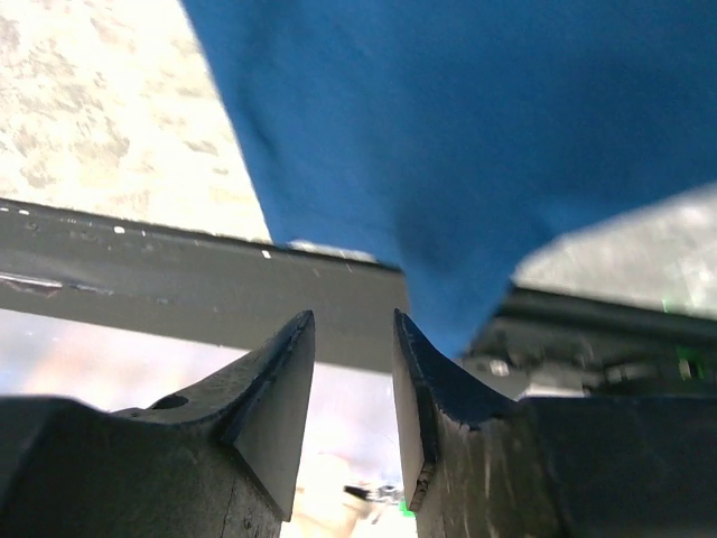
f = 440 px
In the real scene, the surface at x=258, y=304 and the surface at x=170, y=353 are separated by 12.8 cm, point to point.
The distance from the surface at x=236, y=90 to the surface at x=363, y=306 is 13.3 cm.
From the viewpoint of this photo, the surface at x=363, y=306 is 24.5 cm away.
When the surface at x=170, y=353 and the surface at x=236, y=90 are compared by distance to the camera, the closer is the surface at x=236, y=90.
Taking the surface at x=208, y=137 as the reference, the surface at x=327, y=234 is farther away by 3.1 cm.
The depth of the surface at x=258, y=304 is 26.1 cm.
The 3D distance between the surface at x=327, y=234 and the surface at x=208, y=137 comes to 6.4 cm.
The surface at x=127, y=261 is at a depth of 24.7 cm.
